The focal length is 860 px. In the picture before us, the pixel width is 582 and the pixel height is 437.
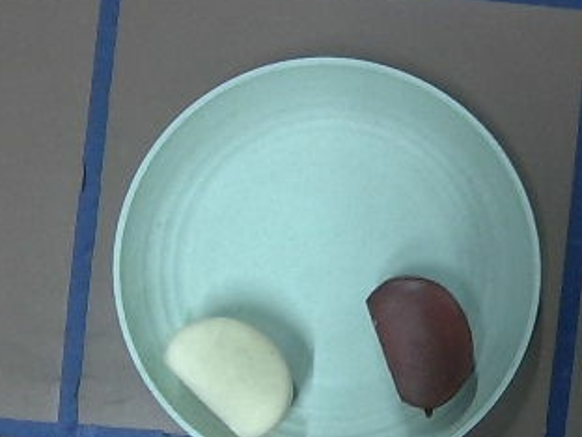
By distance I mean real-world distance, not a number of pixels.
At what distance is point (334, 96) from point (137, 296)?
0.446 feet

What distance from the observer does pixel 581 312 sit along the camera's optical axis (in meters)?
0.41

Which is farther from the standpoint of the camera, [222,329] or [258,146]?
[258,146]

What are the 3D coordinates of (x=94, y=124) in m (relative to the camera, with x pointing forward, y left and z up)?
(0.453, 0.099, 0.047)

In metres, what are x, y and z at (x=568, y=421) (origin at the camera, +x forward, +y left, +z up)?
(0.410, -0.137, -0.100)

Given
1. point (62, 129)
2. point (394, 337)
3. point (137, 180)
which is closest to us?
point (394, 337)

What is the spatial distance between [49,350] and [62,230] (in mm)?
61

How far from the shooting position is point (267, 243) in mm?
433

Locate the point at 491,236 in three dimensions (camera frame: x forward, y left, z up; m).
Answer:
(0.413, -0.097, -0.008)

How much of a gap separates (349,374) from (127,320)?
11.0cm

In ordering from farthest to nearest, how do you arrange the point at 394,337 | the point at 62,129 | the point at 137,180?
the point at 62,129
the point at 137,180
the point at 394,337

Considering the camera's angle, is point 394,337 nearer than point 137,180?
Yes

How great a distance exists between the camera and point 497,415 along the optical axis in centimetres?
41.4

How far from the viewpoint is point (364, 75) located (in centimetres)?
41.3

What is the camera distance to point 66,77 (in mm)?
456

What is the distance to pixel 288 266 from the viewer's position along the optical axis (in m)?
0.43

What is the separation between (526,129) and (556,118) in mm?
16

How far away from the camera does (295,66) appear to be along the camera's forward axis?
41.5cm

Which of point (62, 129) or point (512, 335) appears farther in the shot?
point (62, 129)

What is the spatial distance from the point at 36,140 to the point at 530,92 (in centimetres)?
25.0

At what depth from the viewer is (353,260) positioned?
1.399 ft

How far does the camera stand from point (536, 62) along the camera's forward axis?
1.399 feet

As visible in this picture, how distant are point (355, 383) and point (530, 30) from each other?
0.20 meters
